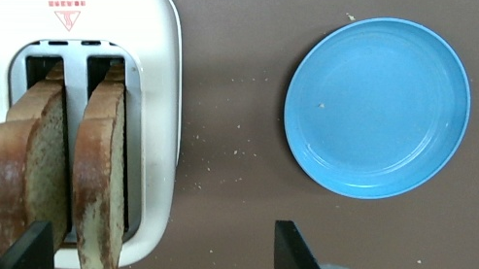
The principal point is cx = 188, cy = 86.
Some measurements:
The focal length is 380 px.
**Question:** Can you work out the 3D position of the slice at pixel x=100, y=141 relative to the camera? Please use x right, y up, z backward and give the numbers in mm.
**Answer:** (-46, -28, -193)

